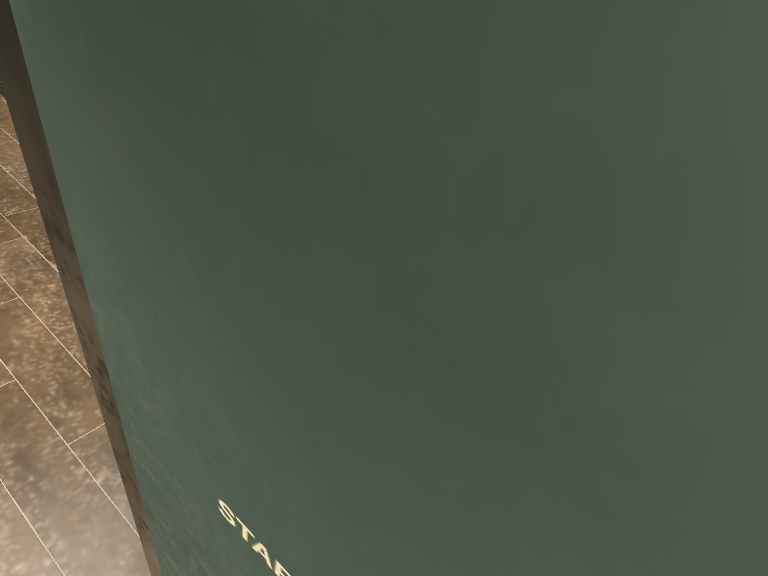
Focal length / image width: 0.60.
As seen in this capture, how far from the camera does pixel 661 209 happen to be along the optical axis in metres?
0.114

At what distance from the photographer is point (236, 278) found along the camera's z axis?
0.256 m

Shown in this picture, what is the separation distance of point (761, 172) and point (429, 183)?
0.280 ft

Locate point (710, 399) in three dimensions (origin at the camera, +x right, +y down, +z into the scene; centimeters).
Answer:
(8.8, 3.0, 12.6)

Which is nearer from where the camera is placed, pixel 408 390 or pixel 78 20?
pixel 408 390

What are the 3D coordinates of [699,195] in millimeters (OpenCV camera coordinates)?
(73, -21, 108)

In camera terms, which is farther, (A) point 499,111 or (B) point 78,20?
(B) point 78,20

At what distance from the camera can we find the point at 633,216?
119 millimetres

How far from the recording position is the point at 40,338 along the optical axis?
2.374 metres

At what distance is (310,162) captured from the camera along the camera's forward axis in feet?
0.602

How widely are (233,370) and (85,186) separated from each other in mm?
175

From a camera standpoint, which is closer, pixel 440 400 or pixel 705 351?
pixel 705 351

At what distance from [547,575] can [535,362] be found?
0.348 feet

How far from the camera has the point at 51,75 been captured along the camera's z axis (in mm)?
296

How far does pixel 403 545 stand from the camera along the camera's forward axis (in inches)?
10.34

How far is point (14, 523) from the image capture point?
1.740 m

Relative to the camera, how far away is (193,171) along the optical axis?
0.239m

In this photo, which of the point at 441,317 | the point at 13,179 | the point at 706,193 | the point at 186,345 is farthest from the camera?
the point at 13,179

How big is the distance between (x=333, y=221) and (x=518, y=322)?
0.083 m

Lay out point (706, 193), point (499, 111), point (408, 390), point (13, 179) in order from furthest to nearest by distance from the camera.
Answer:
point (13, 179) > point (408, 390) > point (499, 111) > point (706, 193)

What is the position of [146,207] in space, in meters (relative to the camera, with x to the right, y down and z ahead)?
(-0.147, -0.050, 0.289)

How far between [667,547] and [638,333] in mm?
79

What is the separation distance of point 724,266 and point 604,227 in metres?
0.028
